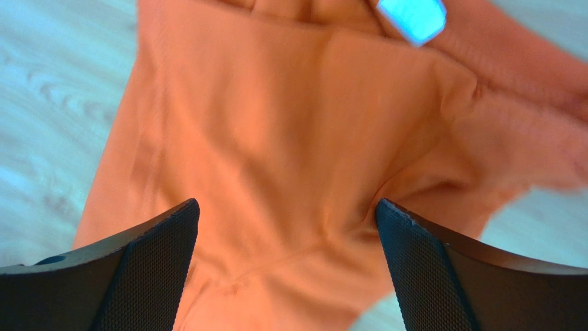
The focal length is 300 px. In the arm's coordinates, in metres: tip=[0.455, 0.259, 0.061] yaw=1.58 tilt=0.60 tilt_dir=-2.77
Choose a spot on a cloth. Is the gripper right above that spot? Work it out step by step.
Cloth: pixel (290, 159)
Spot straight below the gripper: (304, 173)
Offset right in the picture: about -0.009 m
Offset up in the picture: about 0.008 m
Picture right, in the arm's axes = (cos(yaw), sin(yaw)) = (cos(1.58), sin(1.58)) = (-0.009, 1.000)
Picture up, in the arm's axes = (-sin(yaw), cos(yaw)) = (-1.000, -0.009)
Move = offset right * picture right + offset up * picture up = -0.009 * (-0.009, 1.000) + 0.008 * (-1.000, -0.009) = (-0.008, -0.009) m
Goal = tip + move = (0.455, 0.259) + (-0.008, -0.009) = (0.447, 0.250) m
Distance to move = sqrt((-0.008)^2 + (-0.009)^2) = 0.012 m
Lined up (within 0.02 m)? 0.012 < 0.02, so yes
